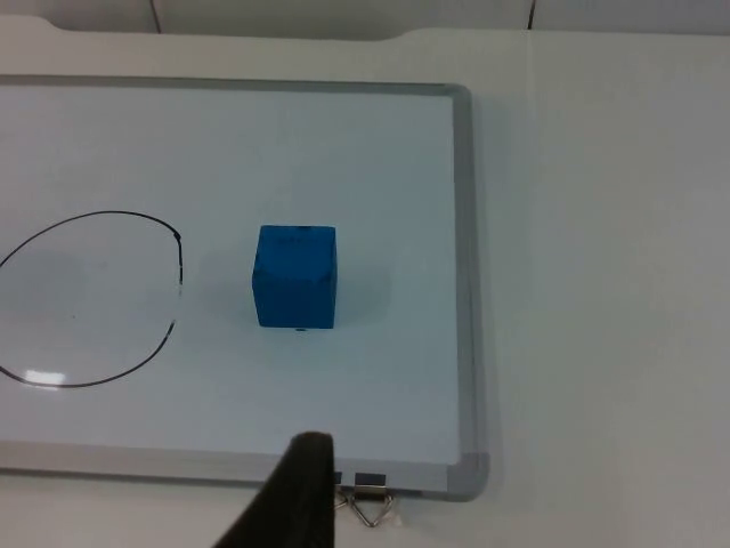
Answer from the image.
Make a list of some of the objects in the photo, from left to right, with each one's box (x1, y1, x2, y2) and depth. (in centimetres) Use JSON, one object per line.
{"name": "whiteboard", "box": [0, 79, 478, 493], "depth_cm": 54.4}
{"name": "blue cube", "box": [252, 225, 338, 329], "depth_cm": 42.6}
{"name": "metal binder clip", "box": [350, 474, 394, 529], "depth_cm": 39.4}

